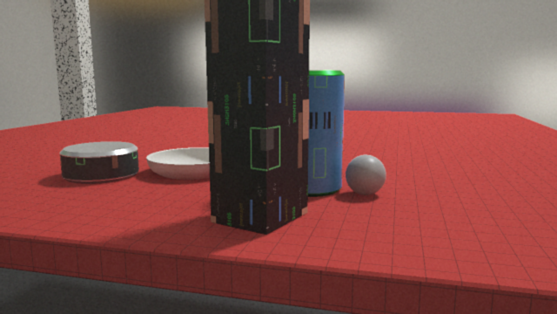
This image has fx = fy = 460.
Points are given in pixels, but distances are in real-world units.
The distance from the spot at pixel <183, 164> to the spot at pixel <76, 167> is 0.115 metres.
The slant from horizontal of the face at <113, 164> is 90 deg.
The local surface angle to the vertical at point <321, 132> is 0 deg.
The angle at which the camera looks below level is 11 deg.
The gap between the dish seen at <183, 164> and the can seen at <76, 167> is 0.010 metres.
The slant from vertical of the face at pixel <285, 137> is 0 deg.
